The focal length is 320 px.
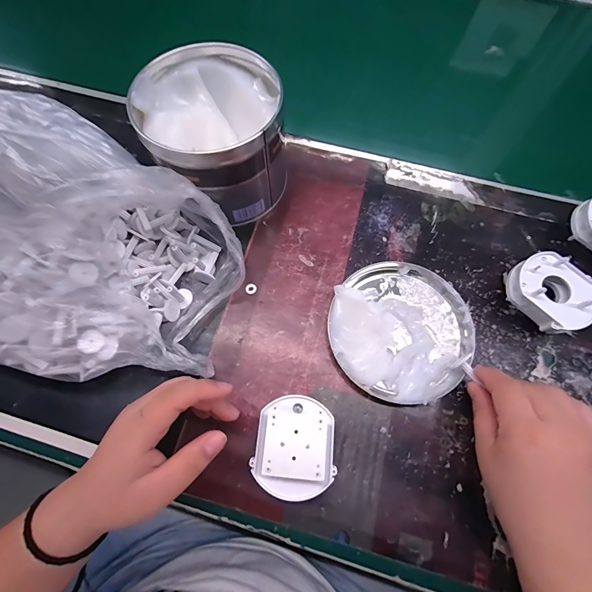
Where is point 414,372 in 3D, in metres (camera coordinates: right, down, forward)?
(0.104, 0.068, 0.281)

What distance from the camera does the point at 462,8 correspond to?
0.547 metres

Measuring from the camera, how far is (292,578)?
13.14 inches

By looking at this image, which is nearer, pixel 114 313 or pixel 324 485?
pixel 324 485

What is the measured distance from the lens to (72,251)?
248 mm

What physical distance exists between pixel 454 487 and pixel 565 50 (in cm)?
79.0

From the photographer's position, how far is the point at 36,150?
0.218 m

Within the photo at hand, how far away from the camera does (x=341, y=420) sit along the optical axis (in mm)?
271

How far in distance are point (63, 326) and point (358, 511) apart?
27.1 centimetres

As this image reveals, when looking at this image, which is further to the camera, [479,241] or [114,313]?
[479,241]

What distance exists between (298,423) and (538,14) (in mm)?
745

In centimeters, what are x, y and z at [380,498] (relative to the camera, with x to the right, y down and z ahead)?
(6.7, 16.0, 25.0)

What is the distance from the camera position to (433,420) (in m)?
0.271

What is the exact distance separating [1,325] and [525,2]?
82.8 centimetres

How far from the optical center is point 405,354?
11.19 inches

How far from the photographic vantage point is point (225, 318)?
30.2 cm

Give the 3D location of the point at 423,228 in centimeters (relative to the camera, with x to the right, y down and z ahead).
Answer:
(13.6, -7.2, 33.8)

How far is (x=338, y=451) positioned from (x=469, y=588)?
5.08 inches

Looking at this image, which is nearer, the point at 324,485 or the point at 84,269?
the point at 324,485

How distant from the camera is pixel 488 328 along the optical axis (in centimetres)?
30.0

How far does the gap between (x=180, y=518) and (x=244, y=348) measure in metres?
0.264
